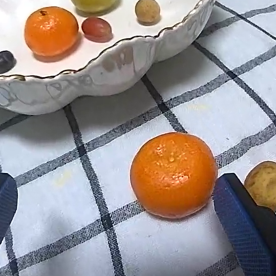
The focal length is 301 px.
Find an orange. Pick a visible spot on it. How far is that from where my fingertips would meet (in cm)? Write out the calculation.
Where the fingertips would meet: at (114, 175), depth ~ 13.1 cm
Orange: at (174, 175), depth ~ 13.4 cm
Ahead = object depth - fingertip depth = 13.4 - 13.1 = 0.3 cm
Right of the fingertips ~ 2.8 cm
Down from the fingertips ~ 0.1 cm
Total distance = sqrt(ahead**2 + right**2 + down**2) = sqrt(0.3**2 + 2.8**2 + 0.1**2) = 2.8 cm
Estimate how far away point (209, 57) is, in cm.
22.7
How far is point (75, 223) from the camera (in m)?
0.159
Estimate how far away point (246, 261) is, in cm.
8.0
